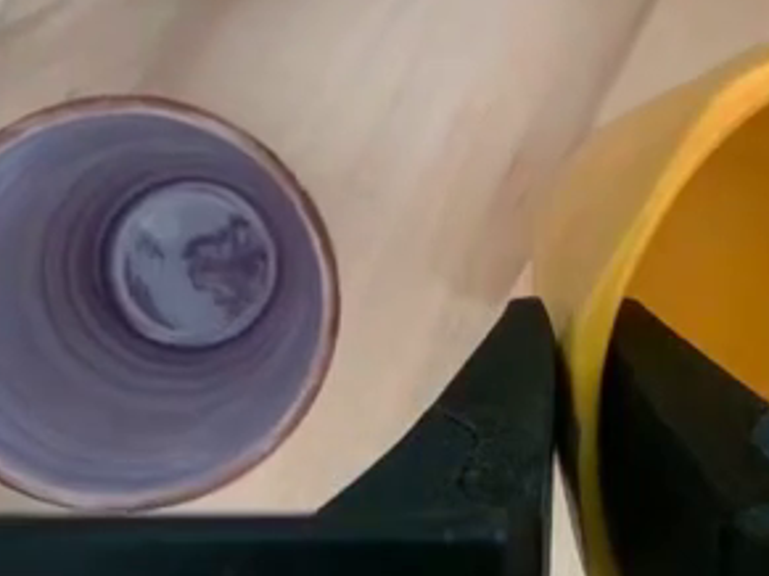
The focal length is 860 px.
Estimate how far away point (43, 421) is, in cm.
19.0
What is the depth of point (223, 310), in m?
0.27
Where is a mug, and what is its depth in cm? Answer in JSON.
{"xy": [104, 342], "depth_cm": 24.3}
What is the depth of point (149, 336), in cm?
26.6
